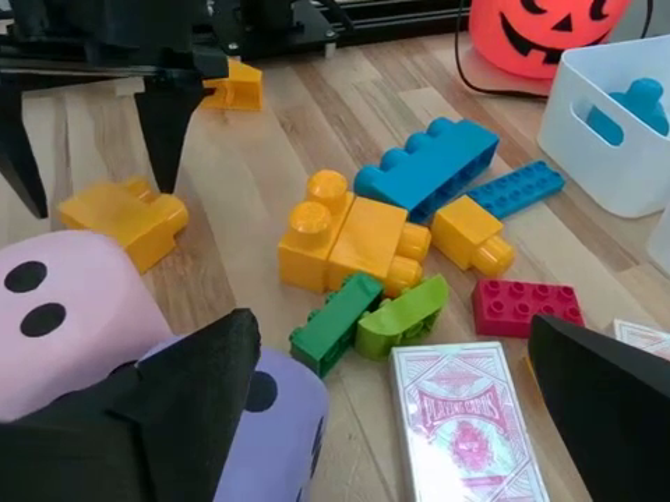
Judging from the image, how far is pixel x=462, y=417 from pixel x=369, y=338 in centimetres? No need to be exact. Format: JSON -> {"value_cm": 7}
Judging from the image, how far is pixel x=535, y=46 from pixel x=208, y=438 in centimetres? No need to be exact. Format: JSON -> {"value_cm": 50}
depth from camera for pixel x=535, y=46
(in centimetres) No need to be exact. Format: JSON -> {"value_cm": 46}
